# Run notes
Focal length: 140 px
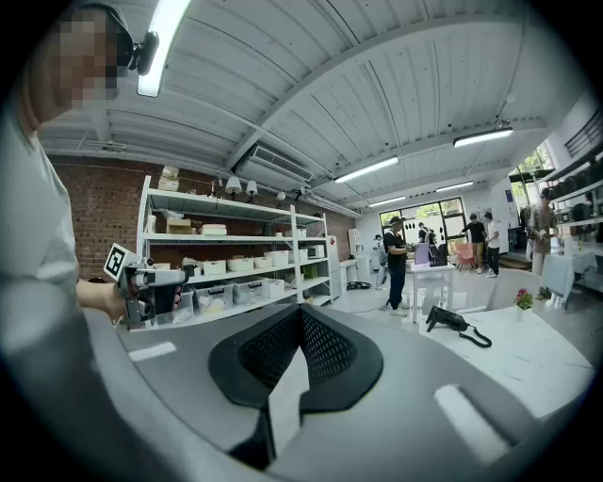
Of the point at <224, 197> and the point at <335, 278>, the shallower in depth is the point at <224, 197>.
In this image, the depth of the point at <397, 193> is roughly 4.29 m.
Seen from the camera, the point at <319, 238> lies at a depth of 2.93 m.
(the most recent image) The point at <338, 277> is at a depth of 3.40 m.
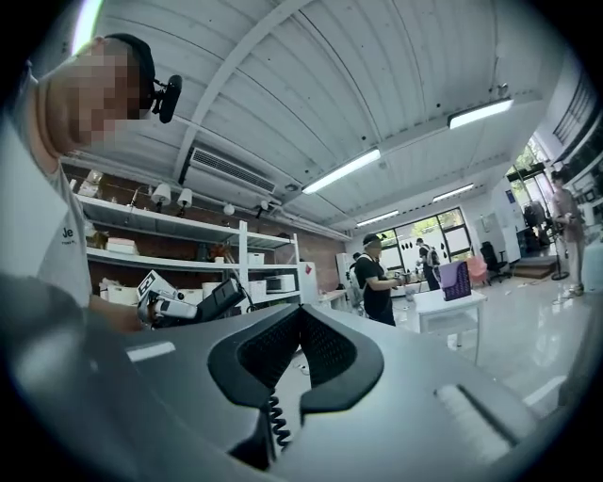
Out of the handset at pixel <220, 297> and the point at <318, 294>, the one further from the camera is the point at <318, 294>.
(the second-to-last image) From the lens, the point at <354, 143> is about 2.12 m away.
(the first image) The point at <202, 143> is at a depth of 1.69 m.
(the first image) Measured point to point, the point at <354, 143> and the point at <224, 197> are 2.45 m apart.
